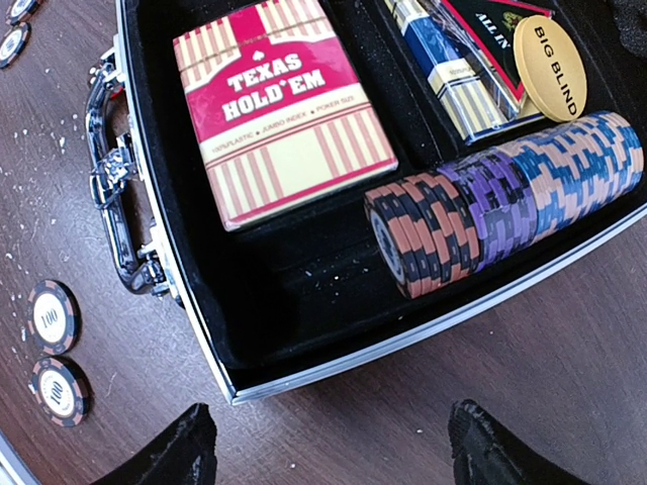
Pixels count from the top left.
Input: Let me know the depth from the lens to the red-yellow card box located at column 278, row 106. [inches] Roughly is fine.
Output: Maybe 5 inches.
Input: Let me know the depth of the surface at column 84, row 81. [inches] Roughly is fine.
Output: Maybe 6 inches.
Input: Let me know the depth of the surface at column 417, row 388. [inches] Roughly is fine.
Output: Maybe 5 inches.
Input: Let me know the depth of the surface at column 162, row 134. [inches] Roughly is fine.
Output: Maybe 4 inches.
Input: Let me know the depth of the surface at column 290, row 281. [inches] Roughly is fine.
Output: Maybe 5 inches.
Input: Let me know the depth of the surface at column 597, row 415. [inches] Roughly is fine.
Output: Maybe 5 inches.
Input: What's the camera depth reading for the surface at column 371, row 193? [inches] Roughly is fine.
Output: It's 4 inches away.
